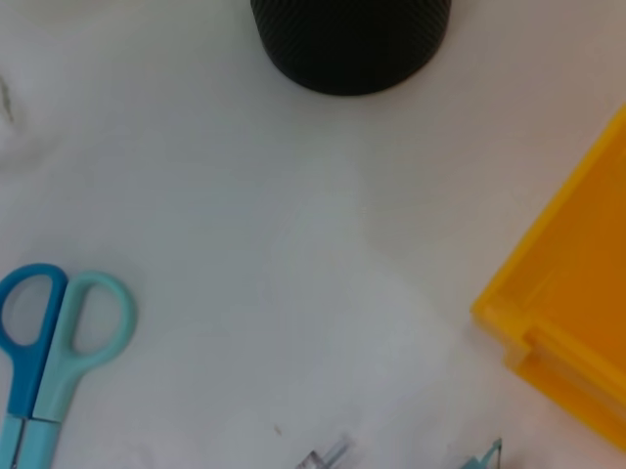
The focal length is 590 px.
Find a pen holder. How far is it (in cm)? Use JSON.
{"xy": [352, 40], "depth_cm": 20.7}
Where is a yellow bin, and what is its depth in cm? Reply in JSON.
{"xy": [577, 323], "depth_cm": 20.2}
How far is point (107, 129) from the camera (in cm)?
24.4
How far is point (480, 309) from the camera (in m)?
0.150
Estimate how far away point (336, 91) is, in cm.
23.6
